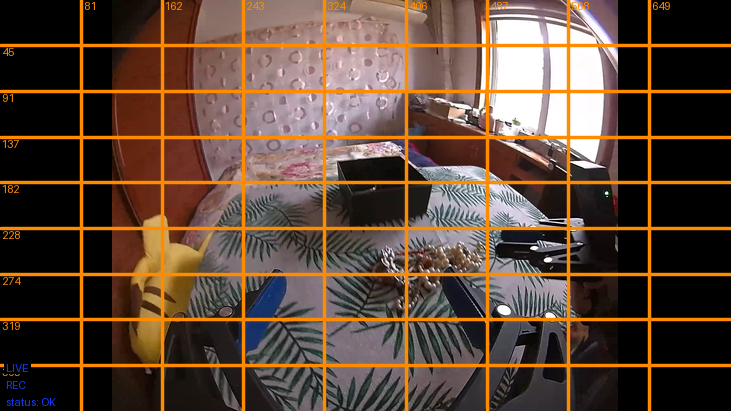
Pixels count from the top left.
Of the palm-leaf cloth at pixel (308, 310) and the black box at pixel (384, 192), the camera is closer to the palm-leaf cloth.
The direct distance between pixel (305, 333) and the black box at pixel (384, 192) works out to 20 centimetres.
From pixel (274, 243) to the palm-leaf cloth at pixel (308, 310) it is 12 centimetres.
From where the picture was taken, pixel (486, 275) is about 21 centimetres away.
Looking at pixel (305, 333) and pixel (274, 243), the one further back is pixel (274, 243).
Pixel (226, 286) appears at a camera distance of 19 centimetres.
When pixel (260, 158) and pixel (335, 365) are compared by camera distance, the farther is pixel (260, 158).
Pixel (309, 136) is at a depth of 196 centimetres.
